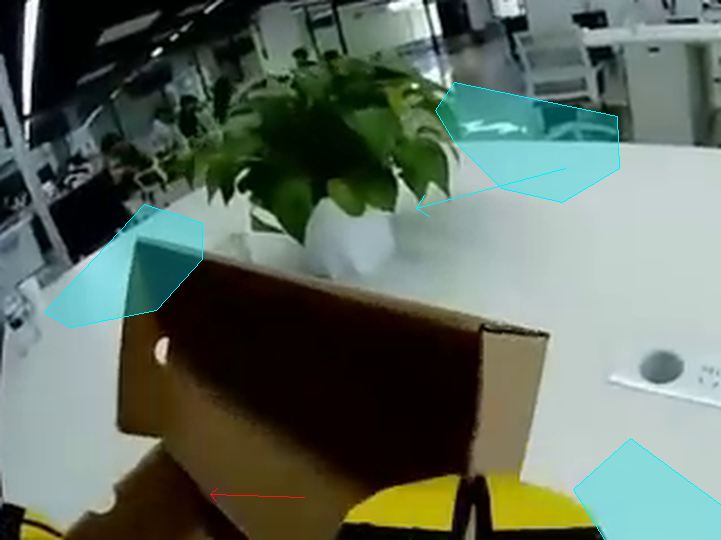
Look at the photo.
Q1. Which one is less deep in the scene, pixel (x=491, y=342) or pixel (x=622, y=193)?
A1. Pixel (x=491, y=342)

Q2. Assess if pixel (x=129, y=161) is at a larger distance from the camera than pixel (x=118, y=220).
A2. Yep

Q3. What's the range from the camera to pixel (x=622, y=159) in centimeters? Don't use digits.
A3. Seventy-six centimetres

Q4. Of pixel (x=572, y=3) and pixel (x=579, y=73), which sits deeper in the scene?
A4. Pixel (x=572, y=3)

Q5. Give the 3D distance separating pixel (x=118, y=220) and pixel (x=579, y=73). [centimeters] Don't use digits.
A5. Two hundred ninety-nine centimetres

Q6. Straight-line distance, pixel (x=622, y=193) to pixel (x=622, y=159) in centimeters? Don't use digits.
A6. Sixteen centimetres

